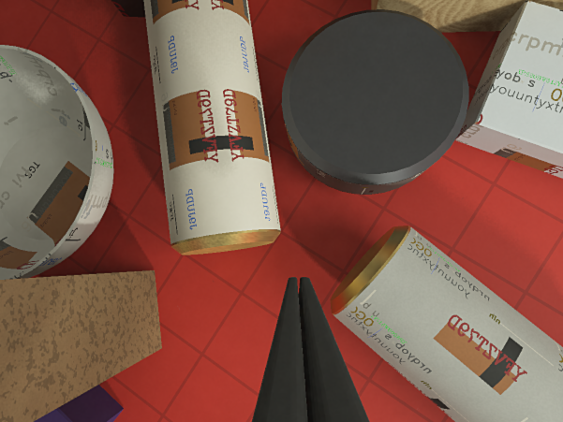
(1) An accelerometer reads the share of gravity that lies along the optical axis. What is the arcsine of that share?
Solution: 81°
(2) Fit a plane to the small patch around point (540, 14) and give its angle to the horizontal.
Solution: 0°
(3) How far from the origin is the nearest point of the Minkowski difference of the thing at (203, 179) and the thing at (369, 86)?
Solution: 0.4 inches
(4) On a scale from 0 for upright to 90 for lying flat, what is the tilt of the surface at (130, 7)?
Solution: 0°
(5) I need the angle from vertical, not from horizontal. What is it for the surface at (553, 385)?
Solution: 70°
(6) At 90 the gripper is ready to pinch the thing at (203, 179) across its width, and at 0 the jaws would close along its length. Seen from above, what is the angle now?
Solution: 83°
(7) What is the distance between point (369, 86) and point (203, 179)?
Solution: 3.4 inches
